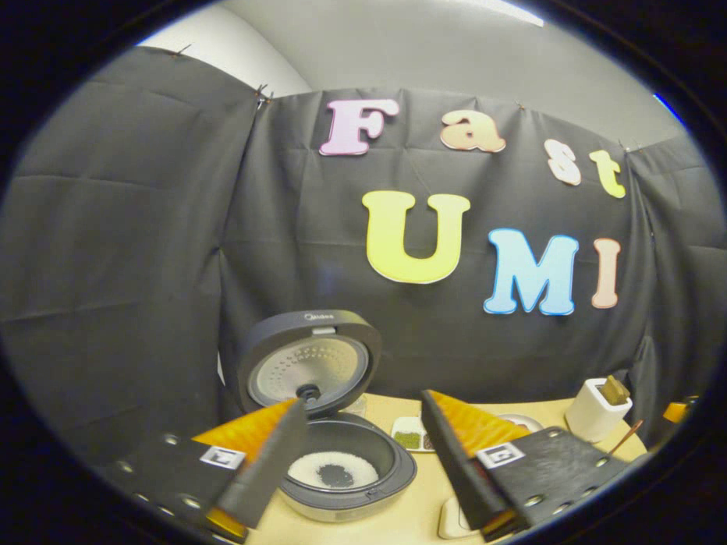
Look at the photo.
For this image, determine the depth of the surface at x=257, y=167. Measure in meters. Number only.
0.868
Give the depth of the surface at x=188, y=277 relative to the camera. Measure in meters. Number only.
0.711
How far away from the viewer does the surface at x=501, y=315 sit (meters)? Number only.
0.752
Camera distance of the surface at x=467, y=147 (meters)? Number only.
0.761
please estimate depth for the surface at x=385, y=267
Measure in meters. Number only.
0.816
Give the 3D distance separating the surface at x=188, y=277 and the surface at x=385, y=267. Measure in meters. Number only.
0.689
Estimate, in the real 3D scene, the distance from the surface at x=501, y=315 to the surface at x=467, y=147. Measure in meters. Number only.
0.700
